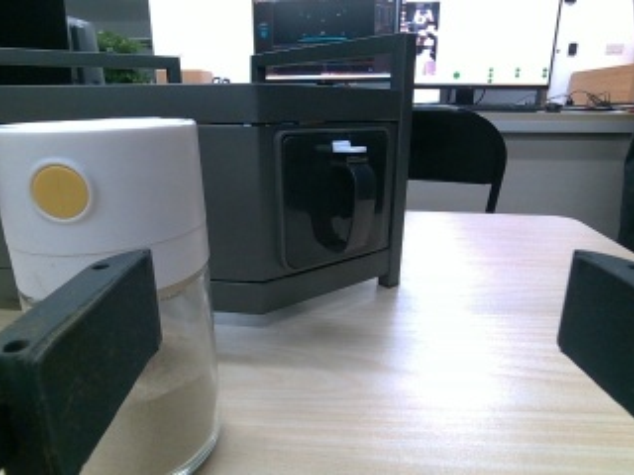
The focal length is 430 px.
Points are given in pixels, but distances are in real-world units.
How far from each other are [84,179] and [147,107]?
10.8 centimetres

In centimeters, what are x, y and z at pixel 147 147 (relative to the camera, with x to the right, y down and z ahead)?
(-4.2, -2.2, 10.7)

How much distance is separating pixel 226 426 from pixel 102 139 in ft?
0.36

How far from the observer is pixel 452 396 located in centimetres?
17.2

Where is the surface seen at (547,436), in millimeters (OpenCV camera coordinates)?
(81, 70, 150)

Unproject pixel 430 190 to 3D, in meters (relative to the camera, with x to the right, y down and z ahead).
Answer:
(0.417, -0.171, 1.582)

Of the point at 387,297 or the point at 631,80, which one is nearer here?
the point at 387,297

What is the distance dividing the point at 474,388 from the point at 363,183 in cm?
10.2

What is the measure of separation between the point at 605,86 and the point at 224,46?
9.134ft

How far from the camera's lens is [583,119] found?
1.46 m

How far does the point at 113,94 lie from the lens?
0.659ft

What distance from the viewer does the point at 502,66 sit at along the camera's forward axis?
1703 mm

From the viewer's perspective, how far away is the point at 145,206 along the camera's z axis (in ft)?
0.36

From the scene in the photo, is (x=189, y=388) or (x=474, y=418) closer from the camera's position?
(x=189, y=388)

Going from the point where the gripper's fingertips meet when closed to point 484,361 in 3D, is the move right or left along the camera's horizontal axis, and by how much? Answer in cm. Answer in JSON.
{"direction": "right", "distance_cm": 6.8}

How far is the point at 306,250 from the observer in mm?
218

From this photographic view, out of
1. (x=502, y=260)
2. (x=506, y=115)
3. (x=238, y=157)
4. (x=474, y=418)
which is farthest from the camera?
(x=506, y=115)

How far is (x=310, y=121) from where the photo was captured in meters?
0.21

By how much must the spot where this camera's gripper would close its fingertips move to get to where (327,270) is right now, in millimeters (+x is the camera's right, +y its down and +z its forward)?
(-3, 11, 124)

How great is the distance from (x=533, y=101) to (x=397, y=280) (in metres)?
1.86

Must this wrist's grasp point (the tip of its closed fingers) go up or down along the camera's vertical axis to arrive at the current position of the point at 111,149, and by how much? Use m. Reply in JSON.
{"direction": "up", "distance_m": 0.028}

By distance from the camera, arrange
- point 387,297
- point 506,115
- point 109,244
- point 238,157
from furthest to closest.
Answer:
point 506,115, point 387,297, point 238,157, point 109,244

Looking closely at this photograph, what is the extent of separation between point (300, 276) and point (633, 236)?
1335 mm

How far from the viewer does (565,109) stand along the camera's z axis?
162.1 centimetres

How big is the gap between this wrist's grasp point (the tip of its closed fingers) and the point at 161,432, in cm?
7.5

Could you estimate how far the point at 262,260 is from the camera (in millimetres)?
207
